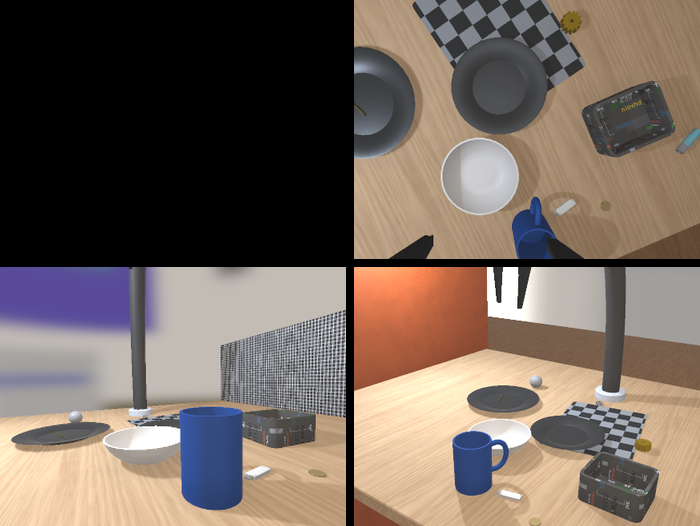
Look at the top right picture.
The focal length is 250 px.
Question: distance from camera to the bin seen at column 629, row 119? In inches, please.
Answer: The depth is 19.2 inches.

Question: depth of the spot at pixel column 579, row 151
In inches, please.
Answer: It's 18.8 inches away.

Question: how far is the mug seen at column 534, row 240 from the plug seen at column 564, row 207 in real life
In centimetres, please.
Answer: Around 8.5 centimetres, point to point.

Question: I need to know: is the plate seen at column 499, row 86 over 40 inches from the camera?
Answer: Nope

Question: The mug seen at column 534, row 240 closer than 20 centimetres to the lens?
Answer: Nope

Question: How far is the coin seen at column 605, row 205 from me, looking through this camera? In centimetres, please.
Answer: Around 48.2 centimetres.

